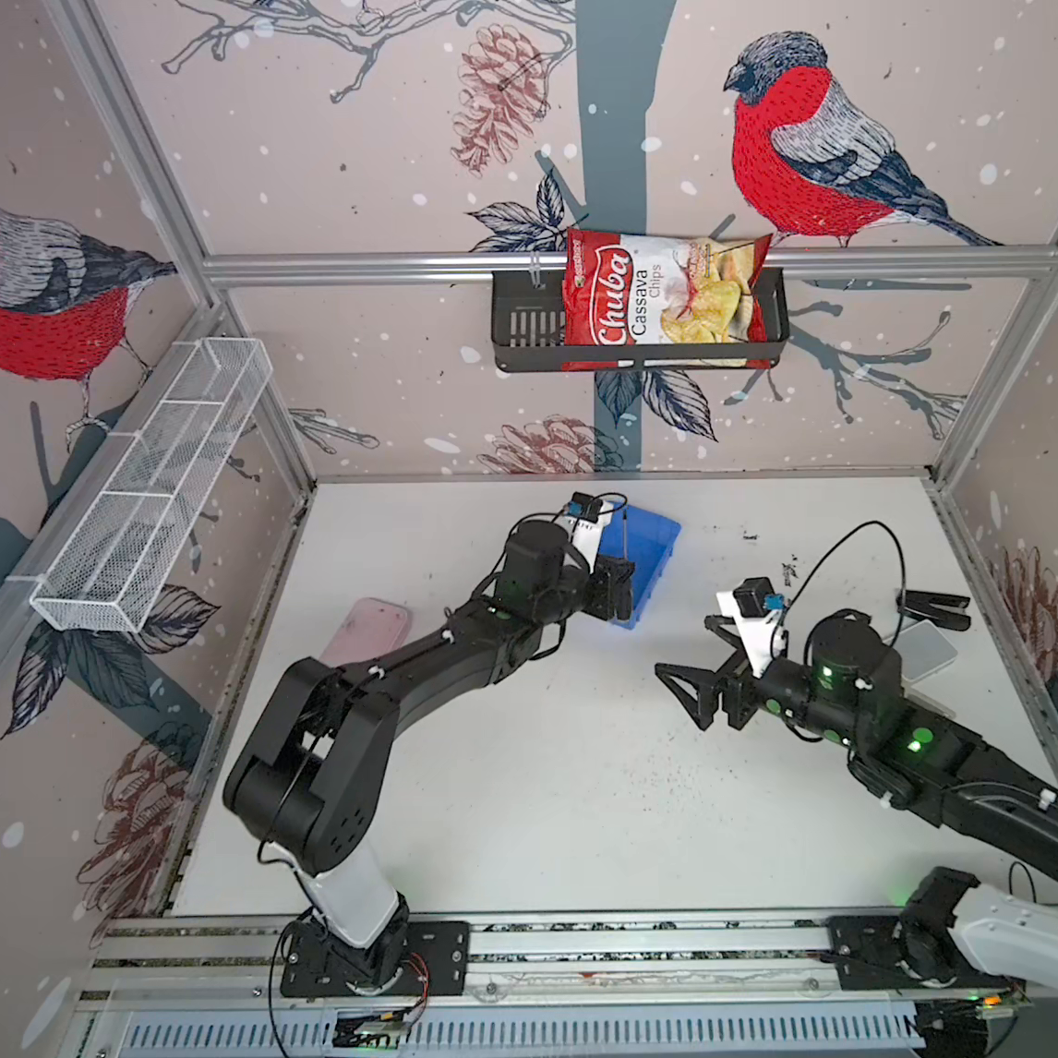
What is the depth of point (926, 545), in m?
1.139
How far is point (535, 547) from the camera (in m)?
0.692
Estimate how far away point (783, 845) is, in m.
0.836
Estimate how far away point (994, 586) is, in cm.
113.2
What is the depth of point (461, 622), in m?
0.657
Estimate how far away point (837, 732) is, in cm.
61.1
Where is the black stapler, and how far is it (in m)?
(940, 609), 1.019 m
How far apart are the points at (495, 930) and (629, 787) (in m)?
0.228
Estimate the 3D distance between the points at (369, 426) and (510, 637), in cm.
69.0
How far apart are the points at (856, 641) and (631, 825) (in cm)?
42.8
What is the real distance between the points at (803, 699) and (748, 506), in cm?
62.1
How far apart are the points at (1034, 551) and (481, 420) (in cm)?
91.6
